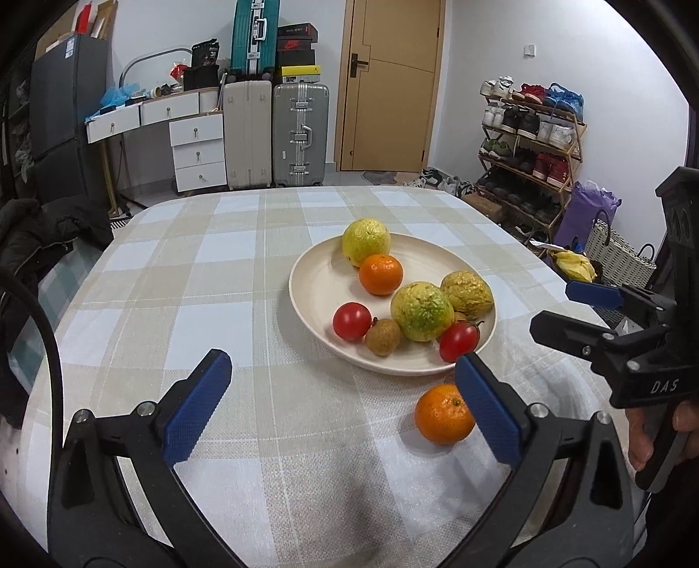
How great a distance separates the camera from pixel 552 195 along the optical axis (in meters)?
1.337

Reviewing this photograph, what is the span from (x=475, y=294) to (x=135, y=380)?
1.073ft

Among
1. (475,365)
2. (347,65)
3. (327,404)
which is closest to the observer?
(475,365)

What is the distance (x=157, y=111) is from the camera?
4.080 feet

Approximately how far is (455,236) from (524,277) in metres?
0.143

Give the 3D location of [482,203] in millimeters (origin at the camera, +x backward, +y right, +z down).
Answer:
(-1644, 973, -493)

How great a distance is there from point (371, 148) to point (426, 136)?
613mm

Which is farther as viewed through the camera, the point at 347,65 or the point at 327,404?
the point at 347,65

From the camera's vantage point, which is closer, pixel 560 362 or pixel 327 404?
pixel 327 404

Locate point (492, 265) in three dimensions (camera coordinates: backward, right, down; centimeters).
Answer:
(-37.4, 23.4, -1.4)

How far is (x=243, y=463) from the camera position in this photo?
13.9 centimetres

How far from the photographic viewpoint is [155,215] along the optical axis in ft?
1.445

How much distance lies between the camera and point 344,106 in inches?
81.28

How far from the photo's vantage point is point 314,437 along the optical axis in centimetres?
16.4

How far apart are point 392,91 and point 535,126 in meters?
1.393

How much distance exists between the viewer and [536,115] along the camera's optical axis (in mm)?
1128

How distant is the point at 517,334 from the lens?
0.256m

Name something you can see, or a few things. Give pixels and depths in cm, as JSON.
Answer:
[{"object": "glossy tangerine", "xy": [380, 274], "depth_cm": 26.8}]
